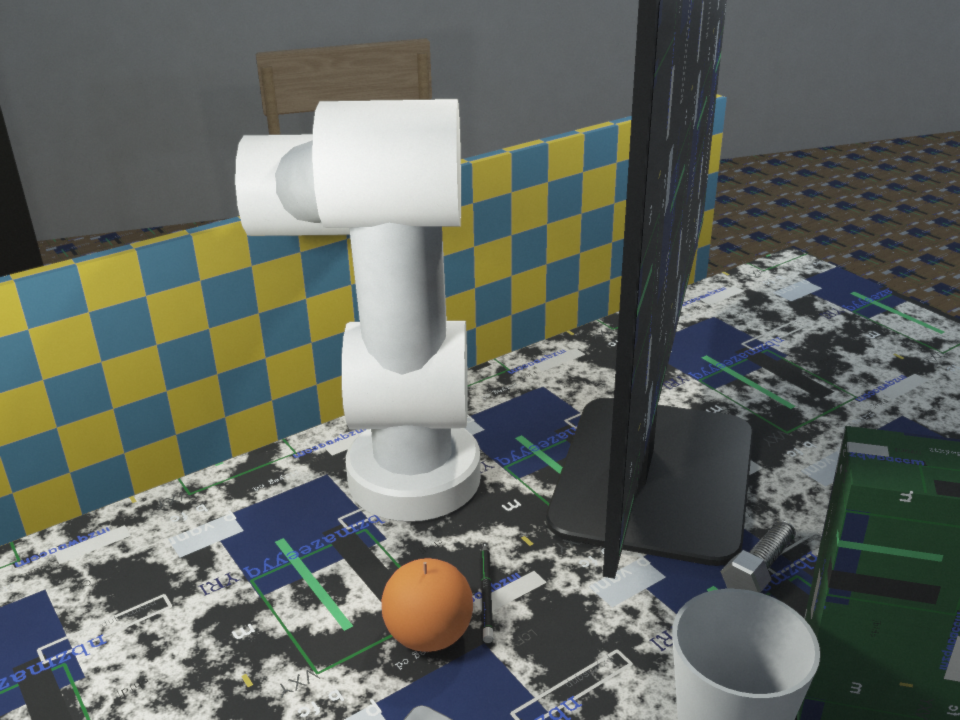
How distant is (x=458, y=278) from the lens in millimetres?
1248

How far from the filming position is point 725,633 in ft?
2.219

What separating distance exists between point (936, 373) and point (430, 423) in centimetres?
58.7

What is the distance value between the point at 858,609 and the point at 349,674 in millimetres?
363

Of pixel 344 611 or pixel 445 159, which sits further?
pixel 344 611

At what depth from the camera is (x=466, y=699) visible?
72.1cm

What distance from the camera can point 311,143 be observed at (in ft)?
2.781

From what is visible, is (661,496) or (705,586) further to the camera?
(661,496)

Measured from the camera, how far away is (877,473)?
1.942 feet

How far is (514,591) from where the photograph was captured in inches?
31.99

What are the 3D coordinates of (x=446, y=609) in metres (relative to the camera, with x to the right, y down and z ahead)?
(-0.024, 0.182, 0.727)

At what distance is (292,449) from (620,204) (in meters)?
0.611

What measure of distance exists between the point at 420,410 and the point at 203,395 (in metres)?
0.368

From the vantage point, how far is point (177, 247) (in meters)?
1.013

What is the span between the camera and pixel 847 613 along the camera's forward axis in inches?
24.95

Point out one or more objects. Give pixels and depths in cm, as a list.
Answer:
- monitor (656, 270): 61.9 cm
- pen (486, 596): 79.7 cm

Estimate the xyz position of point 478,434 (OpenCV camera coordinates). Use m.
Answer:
(-0.002, 0.075, 1.001)

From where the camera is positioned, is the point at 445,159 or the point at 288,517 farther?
the point at 288,517
